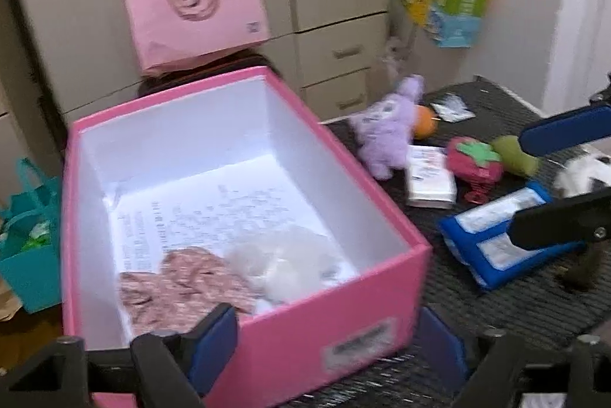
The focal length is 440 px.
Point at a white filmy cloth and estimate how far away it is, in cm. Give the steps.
Position in the image: (284, 267)
Endpoints: (244, 279), (333, 242)
Apparent size = √((333 − 244)² + (279 − 242)²) = 96 px
Actual size ≈ 7.4 cm
Distance from the camera = focal length × actual size / apparent size = 440 × 7.4 / 96 = 33.9 cm
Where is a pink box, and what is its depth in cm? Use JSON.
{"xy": [308, 329], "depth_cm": 23.4}
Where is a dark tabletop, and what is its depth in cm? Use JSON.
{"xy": [509, 313], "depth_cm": 32.6}
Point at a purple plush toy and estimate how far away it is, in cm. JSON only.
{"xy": [387, 129], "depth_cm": 45.3}
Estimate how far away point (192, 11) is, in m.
0.912
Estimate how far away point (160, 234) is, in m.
0.407
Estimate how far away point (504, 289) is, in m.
0.344
